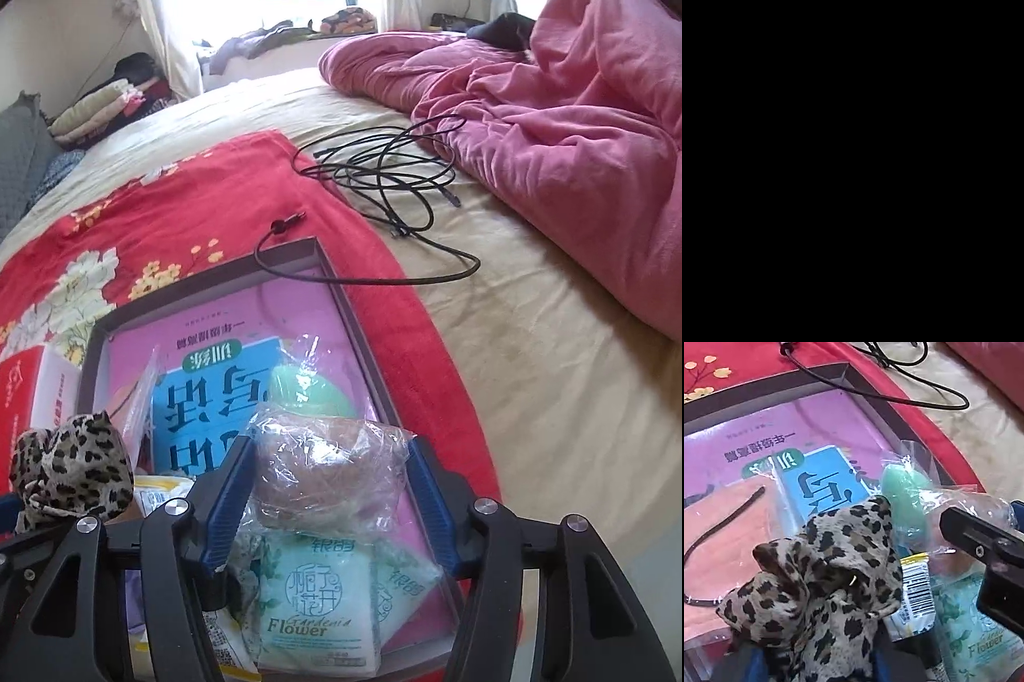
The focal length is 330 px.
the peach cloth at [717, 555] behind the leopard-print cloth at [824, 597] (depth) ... 5.3 cm
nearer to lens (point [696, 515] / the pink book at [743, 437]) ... point [696, 515]
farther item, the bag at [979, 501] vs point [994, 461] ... point [994, 461]
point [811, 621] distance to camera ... 11.0 cm
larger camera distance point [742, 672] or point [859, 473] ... point [859, 473]
